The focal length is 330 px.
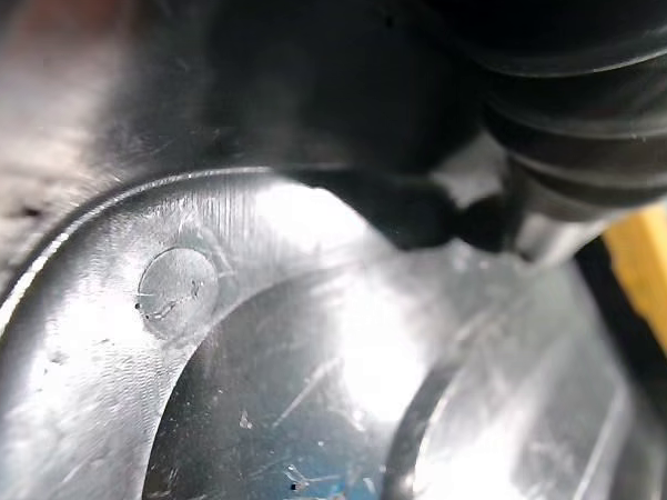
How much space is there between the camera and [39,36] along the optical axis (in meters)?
0.069

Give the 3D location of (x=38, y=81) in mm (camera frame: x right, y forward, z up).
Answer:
(-62, 72, 35)

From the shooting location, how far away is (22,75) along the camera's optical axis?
0.070 m

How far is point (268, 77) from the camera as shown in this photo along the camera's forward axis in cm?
9.0

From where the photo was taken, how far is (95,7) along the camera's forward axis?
0.239ft

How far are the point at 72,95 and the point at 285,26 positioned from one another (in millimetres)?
53

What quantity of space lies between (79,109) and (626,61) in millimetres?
121

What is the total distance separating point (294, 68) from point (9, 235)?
0.077 meters

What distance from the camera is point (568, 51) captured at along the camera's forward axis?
0.256ft

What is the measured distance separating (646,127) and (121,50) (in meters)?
0.121

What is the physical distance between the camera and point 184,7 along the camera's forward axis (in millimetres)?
84

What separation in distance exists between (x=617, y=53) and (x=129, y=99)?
0.360 feet

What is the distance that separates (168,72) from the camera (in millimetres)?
83

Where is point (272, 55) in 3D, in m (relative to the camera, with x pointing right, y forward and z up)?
(-0.016, 0.090, 0.051)

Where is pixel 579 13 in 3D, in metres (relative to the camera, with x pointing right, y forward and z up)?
(0.053, 0.072, 0.050)

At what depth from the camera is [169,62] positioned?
82mm

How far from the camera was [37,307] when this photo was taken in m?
0.077
